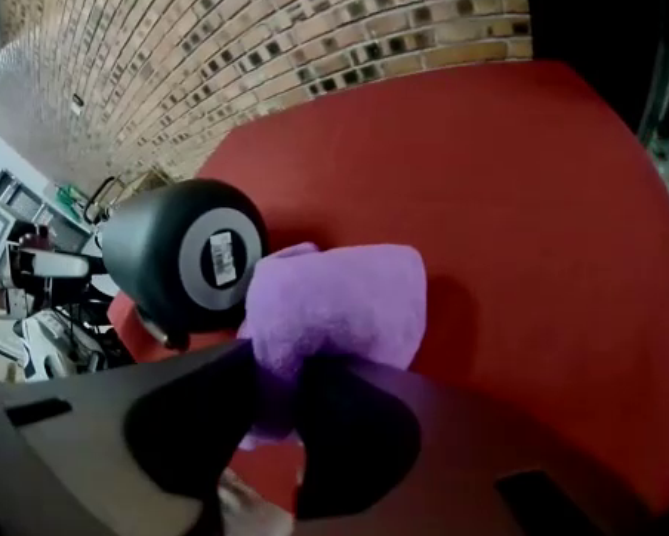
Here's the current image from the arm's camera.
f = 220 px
Need depth of pixel x=324, y=172 from the camera.
A: 0.068 m B: 0.283 m C: 0.139 m
Answer: B
Need depth of pixel x=424, y=101 from the camera.
A: 0.282 m B: 0.164 m
Answer: A
Need depth of pixel x=320, y=267 from the camera.
A: 0.039 m B: 0.105 m C: 0.064 m D: 0.172 m
Answer: B
Need depth of pixel x=281, y=298 from the camera.
A: 0.140 m B: 0.099 m
Answer: B
Need depth of pixel x=247, y=142 from the camera.
A: 0.692 m B: 0.433 m
Answer: B
Need depth of pixel x=318, y=24 from the camera.
A: 0.396 m B: 1.599 m C: 0.795 m
Answer: A
